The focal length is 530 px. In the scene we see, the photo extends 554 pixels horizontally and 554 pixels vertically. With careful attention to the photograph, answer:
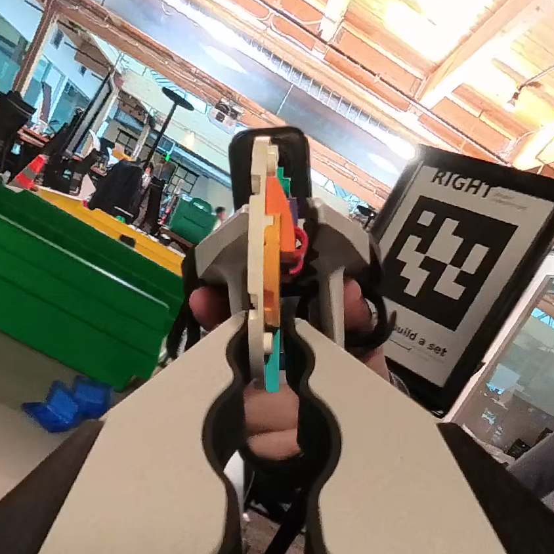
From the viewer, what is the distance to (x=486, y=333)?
653 millimetres

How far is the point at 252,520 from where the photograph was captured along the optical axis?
1.521 m

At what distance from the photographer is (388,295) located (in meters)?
0.755

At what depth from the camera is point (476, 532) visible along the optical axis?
2.73 inches

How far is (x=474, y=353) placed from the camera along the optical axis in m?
0.653

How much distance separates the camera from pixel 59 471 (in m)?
0.080

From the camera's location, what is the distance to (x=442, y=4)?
16.457 ft
